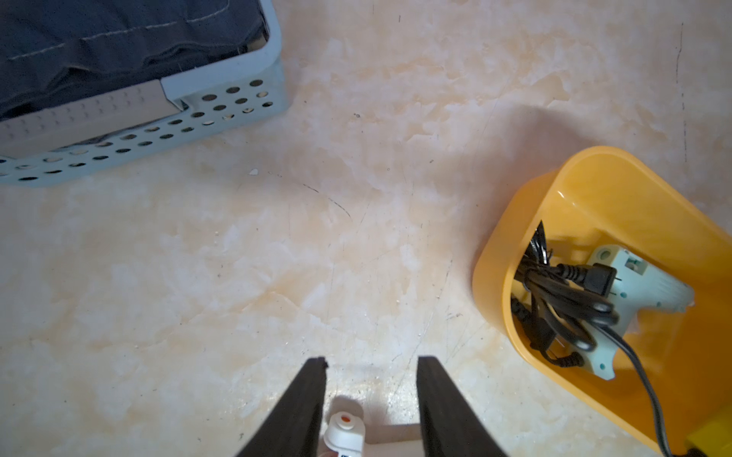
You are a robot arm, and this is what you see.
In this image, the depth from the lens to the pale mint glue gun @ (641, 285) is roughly 23.4 centimeters.
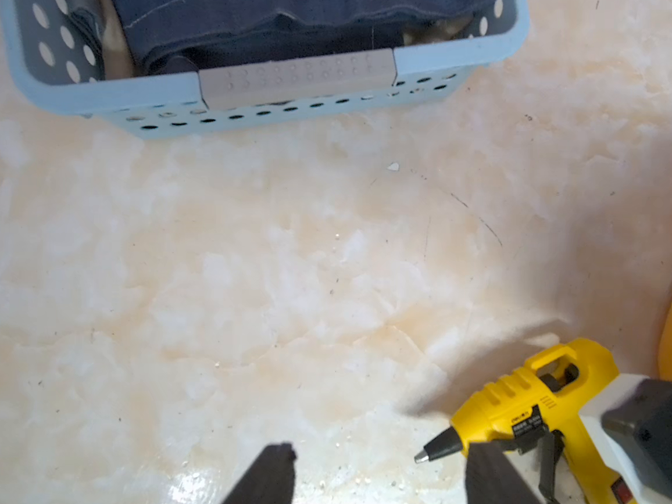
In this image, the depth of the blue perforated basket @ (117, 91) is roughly 15.7 centimeters.
